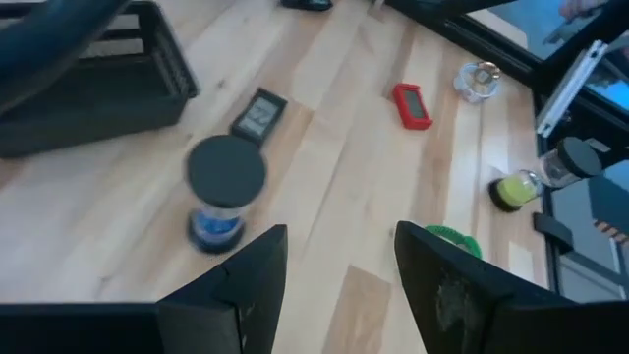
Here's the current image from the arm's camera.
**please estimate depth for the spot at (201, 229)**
It's 24.1 cm away.

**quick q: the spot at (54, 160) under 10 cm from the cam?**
no

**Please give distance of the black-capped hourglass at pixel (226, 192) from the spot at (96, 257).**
I get 12.8 cm.

